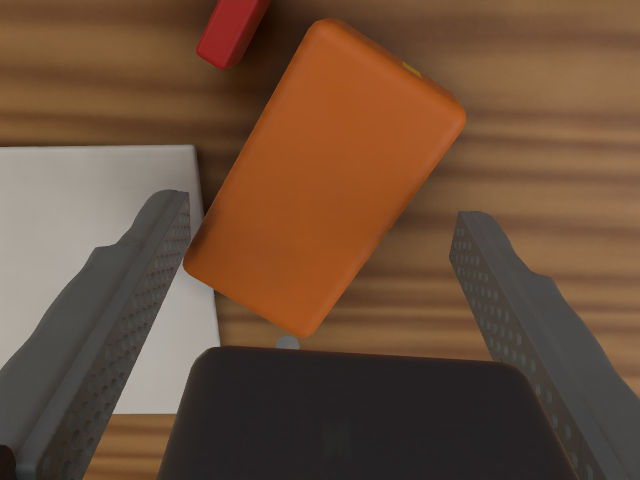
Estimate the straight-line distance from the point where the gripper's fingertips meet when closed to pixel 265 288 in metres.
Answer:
0.03

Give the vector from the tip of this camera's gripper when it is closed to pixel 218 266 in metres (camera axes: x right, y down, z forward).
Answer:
(-0.033, 0.013, 0.004)

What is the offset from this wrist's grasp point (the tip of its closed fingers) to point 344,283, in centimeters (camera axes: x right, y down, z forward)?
(0.7, 1.8, 0.2)

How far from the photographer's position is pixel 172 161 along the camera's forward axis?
184 millimetres

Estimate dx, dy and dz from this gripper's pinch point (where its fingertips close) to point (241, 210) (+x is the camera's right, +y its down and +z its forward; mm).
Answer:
(-24, -4, -5)

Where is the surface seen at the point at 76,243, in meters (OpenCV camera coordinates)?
(-0.089, 0.001, 0.199)

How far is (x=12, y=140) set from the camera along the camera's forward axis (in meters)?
0.19

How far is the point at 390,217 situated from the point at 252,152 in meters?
0.04

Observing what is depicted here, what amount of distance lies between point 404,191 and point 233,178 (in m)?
0.05

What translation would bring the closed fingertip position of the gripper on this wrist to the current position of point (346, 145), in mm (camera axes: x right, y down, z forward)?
(6, -22, -16)

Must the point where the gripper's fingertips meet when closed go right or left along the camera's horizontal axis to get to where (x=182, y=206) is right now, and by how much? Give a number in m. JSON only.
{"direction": "left", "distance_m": 0.040}

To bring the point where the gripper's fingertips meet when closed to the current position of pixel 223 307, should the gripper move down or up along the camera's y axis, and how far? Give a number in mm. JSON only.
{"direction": "down", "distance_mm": 31}

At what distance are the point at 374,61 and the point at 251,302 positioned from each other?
0.08 m

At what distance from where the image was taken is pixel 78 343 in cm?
9.7

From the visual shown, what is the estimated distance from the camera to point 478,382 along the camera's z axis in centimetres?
4.8

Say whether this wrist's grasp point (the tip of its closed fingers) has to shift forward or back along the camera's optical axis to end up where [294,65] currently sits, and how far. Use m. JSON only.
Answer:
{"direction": "back", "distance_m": 0.022}

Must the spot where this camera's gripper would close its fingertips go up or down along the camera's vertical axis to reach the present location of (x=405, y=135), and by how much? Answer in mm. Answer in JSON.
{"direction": "up", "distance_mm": 24}

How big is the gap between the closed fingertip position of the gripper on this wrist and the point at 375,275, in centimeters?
4.8

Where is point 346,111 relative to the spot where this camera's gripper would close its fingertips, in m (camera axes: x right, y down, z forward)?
(0.006, -0.030, -0.020)

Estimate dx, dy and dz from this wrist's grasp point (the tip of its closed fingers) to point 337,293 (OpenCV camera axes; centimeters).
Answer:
(0.5, 2.1, 0.4)
